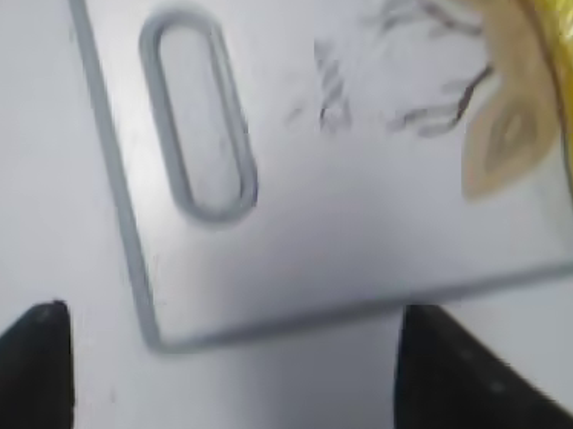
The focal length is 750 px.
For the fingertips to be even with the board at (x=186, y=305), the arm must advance 20.3 cm.
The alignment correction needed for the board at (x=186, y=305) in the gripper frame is 2.0 cm to the left and 11.3 cm down.
